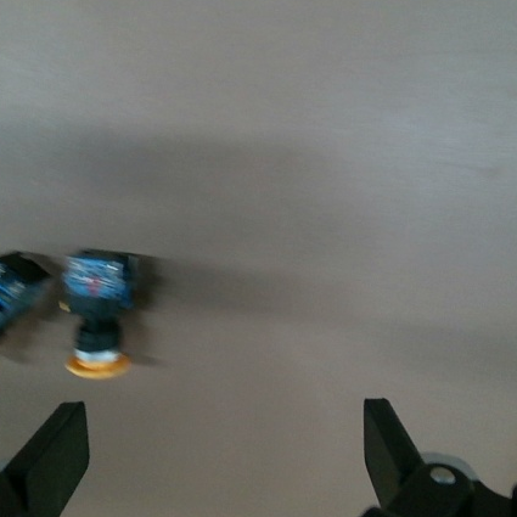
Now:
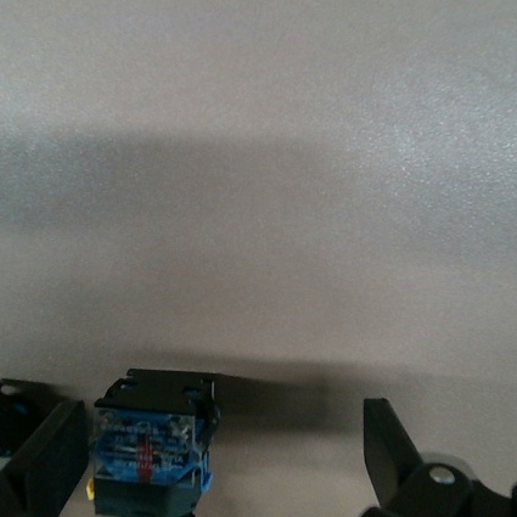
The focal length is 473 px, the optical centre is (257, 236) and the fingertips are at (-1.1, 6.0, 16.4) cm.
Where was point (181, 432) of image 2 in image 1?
[113, 273]
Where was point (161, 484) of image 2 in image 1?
[101, 297]
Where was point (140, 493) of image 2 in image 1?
[90, 301]
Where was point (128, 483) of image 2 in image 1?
[84, 296]
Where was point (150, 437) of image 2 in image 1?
[96, 274]
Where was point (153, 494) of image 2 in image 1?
[97, 302]
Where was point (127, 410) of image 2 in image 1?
[83, 259]
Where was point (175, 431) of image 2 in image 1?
[110, 272]
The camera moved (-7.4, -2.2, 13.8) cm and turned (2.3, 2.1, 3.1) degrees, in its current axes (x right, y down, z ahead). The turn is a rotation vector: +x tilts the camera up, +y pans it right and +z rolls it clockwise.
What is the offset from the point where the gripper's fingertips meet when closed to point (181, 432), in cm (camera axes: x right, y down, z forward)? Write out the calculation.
In image 1: (113, 273)
Lens distortion: small
With the camera's turn undone = (113, 273) rotated by (-2.3, -2.1, -3.1) degrees = (96, 301)
Shift in y = 301 - 432 = -131 px
Pixels from centre = 301 - 236 = 65 px
Depth = (focal length × move down - pixels from centre × move ahead) / shift = (473 × (-2.2) - 65 × 13.8) / (-131) = (-1040.6 - 897) / (-131) = -1937.6 / (-131) = 14.8 cm
Right of the camera = (x - centre x) × depth / focal length = (181 - 257) × 14.8 / 473 = -2.4 cm
Down from the camera = (y - centre y) × depth / focal length = (432 - 236) × 14.8 / 473 = 6.1 cm
From the fingertips = (right, down, depth) - fingertips = (-2.4, 6.1, 14.8) - (-1.1, 6.0, 16.4) = (-1.3, 0.1, -1.6) cm
If I closed now, would that point be between the fingertips? yes
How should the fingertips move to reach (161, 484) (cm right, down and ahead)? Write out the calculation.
In image 1: (101, 297)
Lens distortion: small
With the camera's turn undone = (101, 297) rotated by (-2.3, -2.1, -3.1) degrees = (85, 326)
Shift in y = 326 - 484 = -158 px
Pixels from centre = 326 - 236 = 90 px
Depth = (focal length × move down - pixels from centre × move ahead) / shift = (473 × (-2.2) - 90 × 13.8) / (-158) = (-1040.6 - 1242) / (-158) = -2282.6 / (-158) = 14.4 cm
Right of the camera = (x - centre x) × depth / focal length = (161 - 257) × 14.4 / 473 = -2.9 cm
Down from the camera = (y - centre y) × depth / focal length = (484 - 236) × 14.4 / 473 = 7.6 cm
From the fingertips = (right, down, depth) - fingertips = (-2.9, 7.6, 14.4) - (-1.1, 6.0, 16.4) = (-1.8, 1.6, -2.0) cm
If I closed now, would that point be between the fingertips? maybe
